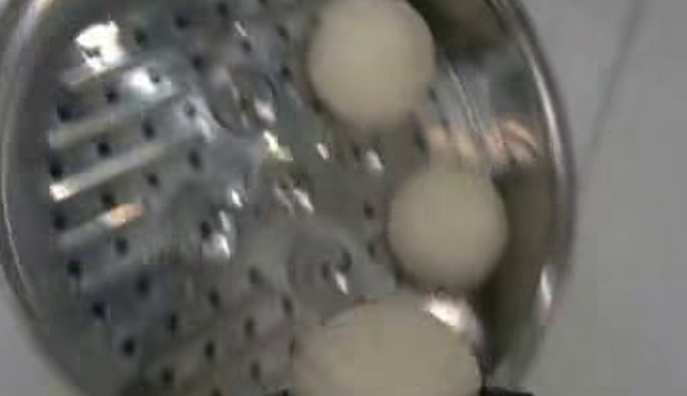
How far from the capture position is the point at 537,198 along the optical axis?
366mm

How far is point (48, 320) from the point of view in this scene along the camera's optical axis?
0.280 meters

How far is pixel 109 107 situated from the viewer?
0.323 meters

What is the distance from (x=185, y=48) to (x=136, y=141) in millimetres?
58

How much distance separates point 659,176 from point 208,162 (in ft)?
1.464

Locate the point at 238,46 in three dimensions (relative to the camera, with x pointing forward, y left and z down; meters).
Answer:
(0.358, 0.058, -0.083)

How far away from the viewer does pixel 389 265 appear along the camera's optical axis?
1.240ft

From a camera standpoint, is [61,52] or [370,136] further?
[370,136]

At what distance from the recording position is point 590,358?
0.585m

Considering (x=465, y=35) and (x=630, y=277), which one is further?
(x=630, y=277)

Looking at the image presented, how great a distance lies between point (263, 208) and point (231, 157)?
3.3cm

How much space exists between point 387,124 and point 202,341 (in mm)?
164

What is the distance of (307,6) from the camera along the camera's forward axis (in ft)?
1.246

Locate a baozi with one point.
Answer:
(387,385)

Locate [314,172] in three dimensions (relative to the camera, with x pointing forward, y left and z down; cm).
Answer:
(36.7, 1.6, -1.4)

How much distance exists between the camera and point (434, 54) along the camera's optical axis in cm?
39.8

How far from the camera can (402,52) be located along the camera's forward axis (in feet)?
1.139

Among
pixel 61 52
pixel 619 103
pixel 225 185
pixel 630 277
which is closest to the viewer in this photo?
pixel 61 52
